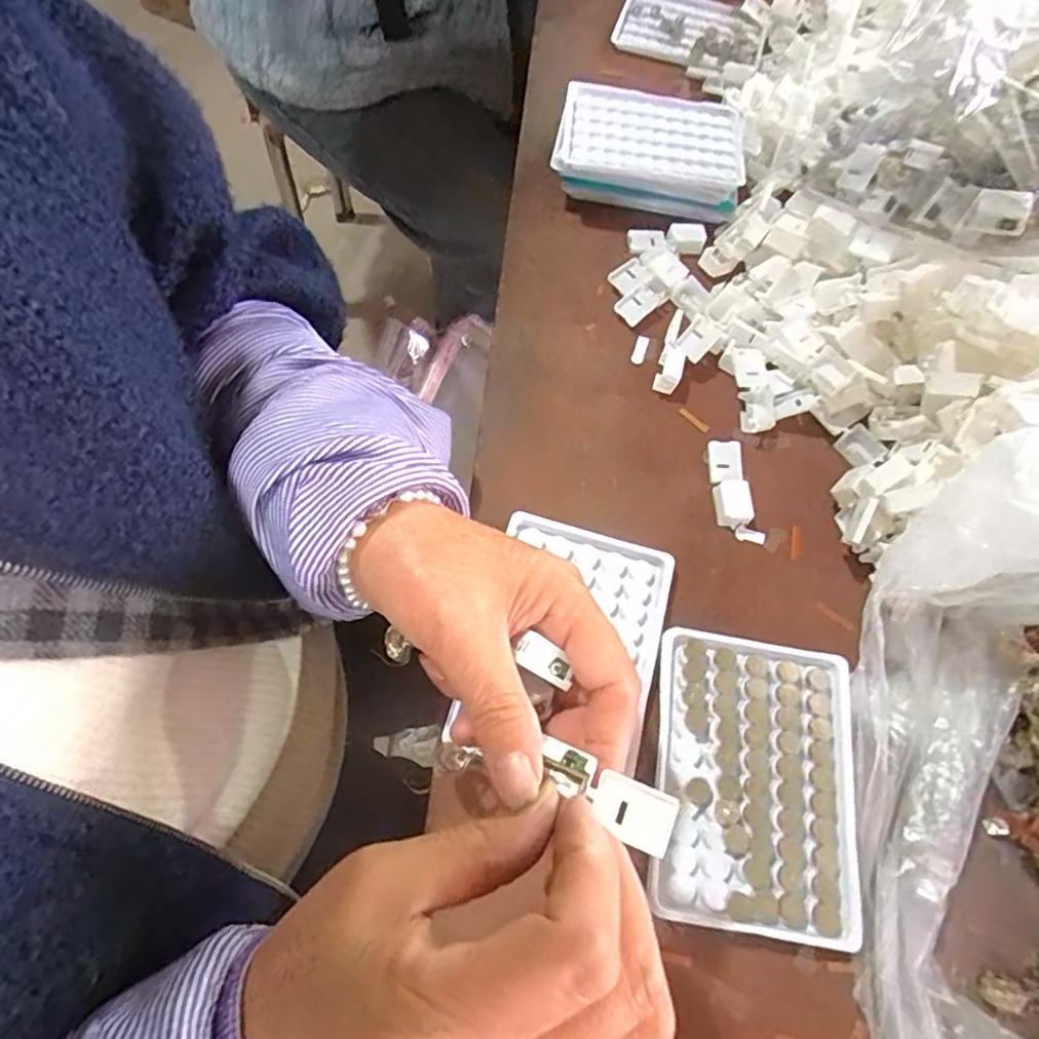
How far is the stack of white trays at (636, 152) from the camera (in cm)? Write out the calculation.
Opposite edges: (556, 135), (745, 169)
Physical size ~ 14.4 cm
Apparent size = sqrt((745 - 556)**2 + (169 - 135)**2) = 192 px
Focal length ~ 610 px
Depth = focal length * physical size / apparent size = 610 * 14.4 / 192 = 45.8 cm
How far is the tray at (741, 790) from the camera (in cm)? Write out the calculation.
Opposite edges: (754, 641), (754, 935)
Physical size ~ 14.4 cm
Apparent size = 935 - 641 = 294 px
Depth = focal length * physical size / apparent size = 610 * 14.4 / 294 = 29.9 cm
